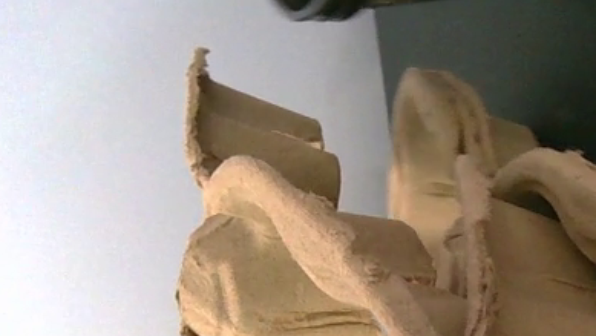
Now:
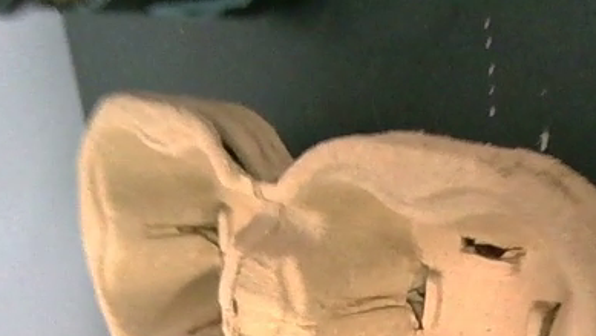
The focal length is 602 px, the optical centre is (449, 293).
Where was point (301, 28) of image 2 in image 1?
out of view
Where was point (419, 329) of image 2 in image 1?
out of view
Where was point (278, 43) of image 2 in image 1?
[578, 10]
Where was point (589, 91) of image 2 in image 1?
out of view
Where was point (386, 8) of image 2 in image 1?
out of view
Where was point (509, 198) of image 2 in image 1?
moved
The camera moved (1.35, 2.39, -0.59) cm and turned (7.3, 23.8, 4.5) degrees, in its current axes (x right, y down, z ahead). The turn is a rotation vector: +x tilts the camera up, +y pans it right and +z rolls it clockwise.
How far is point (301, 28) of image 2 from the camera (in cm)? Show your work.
Same point in image 1: out of view, so can't triangulate
Estimated depth ≈ 23.0 cm
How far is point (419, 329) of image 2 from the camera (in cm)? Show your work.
Same point in image 1: out of view, so can't triangulate
Estimated depth ≈ 19.9 cm
